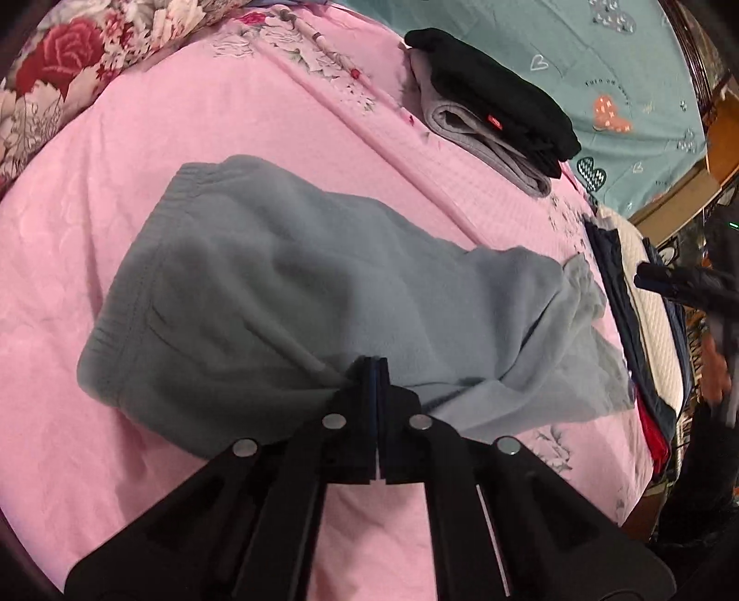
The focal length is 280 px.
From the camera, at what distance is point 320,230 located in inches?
4.56

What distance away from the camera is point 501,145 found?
0.313 meters

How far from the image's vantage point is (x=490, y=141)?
30.8cm

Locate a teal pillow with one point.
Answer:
(601, 60)

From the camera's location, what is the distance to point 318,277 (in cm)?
11.2

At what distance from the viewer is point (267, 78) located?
194mm

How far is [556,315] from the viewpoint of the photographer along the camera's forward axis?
21.3 centimetres

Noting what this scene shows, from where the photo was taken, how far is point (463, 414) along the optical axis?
0.439 ft

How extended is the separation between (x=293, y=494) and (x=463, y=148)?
1.227 ft

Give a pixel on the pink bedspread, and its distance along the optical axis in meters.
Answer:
(259, 107), 0.175 meters

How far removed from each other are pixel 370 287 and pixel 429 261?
57 millimetres

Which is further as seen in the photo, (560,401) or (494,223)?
(494,223)

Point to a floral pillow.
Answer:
[56, 60]

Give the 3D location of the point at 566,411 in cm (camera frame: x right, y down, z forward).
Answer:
(17.0, 10.1, 18.5)

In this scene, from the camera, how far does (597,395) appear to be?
8.74 inches

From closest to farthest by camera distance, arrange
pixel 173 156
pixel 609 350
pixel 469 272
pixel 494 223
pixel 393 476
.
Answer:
pixel 393 476 < pixel 173 156 < pixel 469 272 < pixel 494 223 < pixel 609 350

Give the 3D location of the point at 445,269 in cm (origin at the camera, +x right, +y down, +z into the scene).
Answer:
(4.7, -1.5, 16.9)

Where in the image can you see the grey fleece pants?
[296,296]

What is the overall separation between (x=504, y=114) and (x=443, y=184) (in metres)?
0.127

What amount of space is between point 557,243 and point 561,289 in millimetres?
183

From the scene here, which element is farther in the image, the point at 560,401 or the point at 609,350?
the point at 609,350
